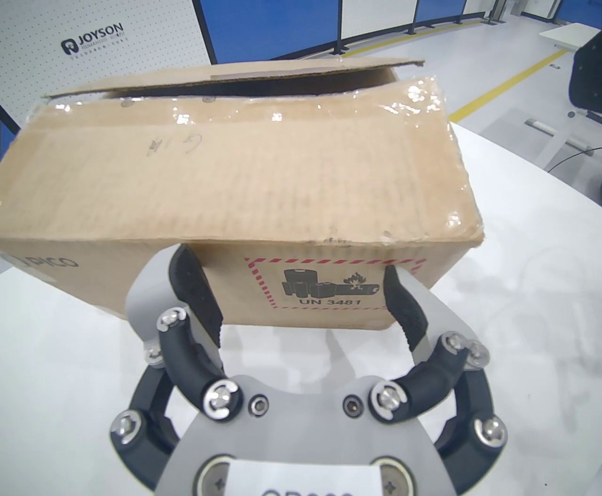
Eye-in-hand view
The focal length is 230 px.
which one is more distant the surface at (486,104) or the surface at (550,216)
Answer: The surface at (486,104).
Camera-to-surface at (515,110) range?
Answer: About 167.4 centimeters.
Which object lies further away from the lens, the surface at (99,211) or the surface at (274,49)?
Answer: The surface at (274,49).
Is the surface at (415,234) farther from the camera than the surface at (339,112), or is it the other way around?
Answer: The surface at (339,112).
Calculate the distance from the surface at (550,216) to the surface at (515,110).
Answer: About 219.6 centimeters.
